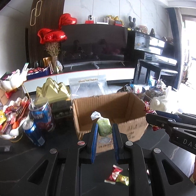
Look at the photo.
Operator: What is the depth value of the open cardboard box @ 137,125? I need it in inches. No need to be exact. Digits only.
Robot: 10
Operator: The box stand blue snack cans @ 34,132 vs the green wrapped candy @ 104,126, which is nearer the lens?
Robot: green wrapped candy
Operator: Which of the spot at pixel 150,32 and the gold pyramid stand @ 52,92 is at the front, depth-wise?
Robot: gold pyramid stand @ 52,92
Operator: What's the distance from my viewpoint to the spot at pixel 57,129? I need it in inches. No need to be exact. Digits only.
Robot: 15
Operator: Taking 30 in as the threshold, is the spot at pixel 69,122 beyond it from the camera?
Robot: no
